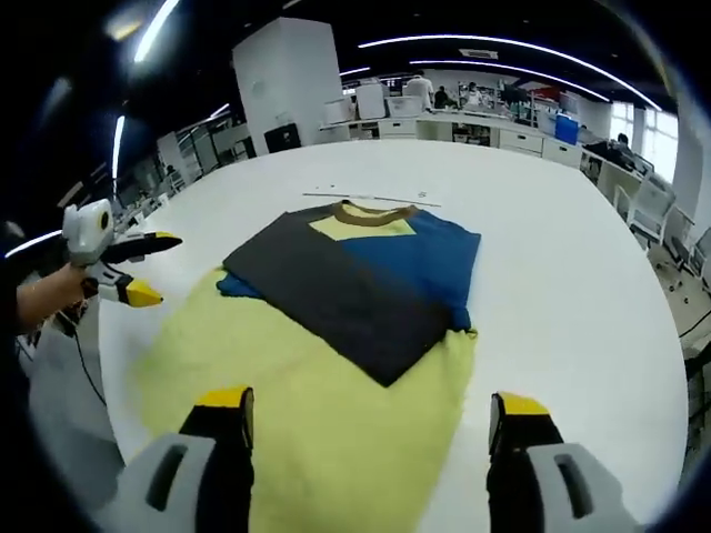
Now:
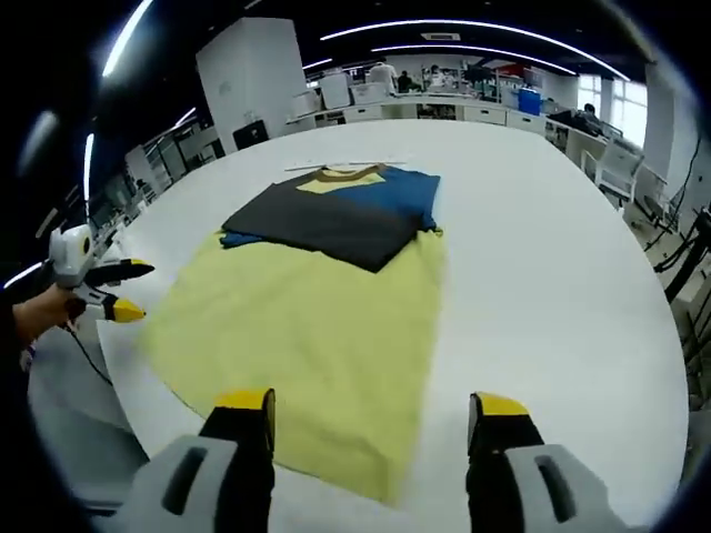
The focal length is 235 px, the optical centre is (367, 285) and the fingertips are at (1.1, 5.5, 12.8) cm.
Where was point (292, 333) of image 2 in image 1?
[283, 446]
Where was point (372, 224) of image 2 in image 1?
[391, 310]
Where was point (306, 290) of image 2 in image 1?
[301, 394]
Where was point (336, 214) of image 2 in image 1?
[347, 283]
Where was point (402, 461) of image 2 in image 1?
out of view
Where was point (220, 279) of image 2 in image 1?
[213, 340]
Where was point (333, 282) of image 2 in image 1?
[334, 392]
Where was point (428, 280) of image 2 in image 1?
[449, 404]
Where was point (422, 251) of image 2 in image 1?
[449, 362]
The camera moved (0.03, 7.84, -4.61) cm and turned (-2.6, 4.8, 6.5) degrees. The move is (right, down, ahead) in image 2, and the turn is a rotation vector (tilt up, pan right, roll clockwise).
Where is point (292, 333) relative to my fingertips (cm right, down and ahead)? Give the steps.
Match in image 1: (283, 446)
Lens distortion: too large to triangulate
Depth by eye ≈ 17.9 cm
Right of the camera ≈ -6.0 cm
Down from the camera ≈ 3.9 cm
From the fingertips = (right, down, depth) - fingertips = (-6.0, 3.9, 17.9) - (1.1, 5.5, 12.8) = (-7.1, -1.6, 5.1) cm
Would closing now pinch that exact spot? no
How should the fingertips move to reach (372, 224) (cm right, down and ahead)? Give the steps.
Match in image 1: (391, 310)
Lens distortion: small
Without the rotation = (391, 310) rotated by (2.6, -4.8, -6.5) degrees = (373, 297)
Parallax in y = 297 - 224 = 73 px
Pixels from centre = 297 - 285 = 12 px
Depth = (focal length * move down - pixels from centre * move ahead) / parallax = (235 * 7.84 - 12 * (-4.61)) / 73 = (1842.4 - (-55.32)) / 73 = 1897.72 / 73 = 26.0 cm
Right of the camera ≈ 0.6 cm
Down from the camera ≈ -6.9 cm
From the fingertips = (right, down, depth) - fingertips = (0.6, -6.9, 26.0) - (1.1, 5.5, 12.8) = (-0.5, -12.4, 13.2) cm
Would closing now pinch that exact spot? no
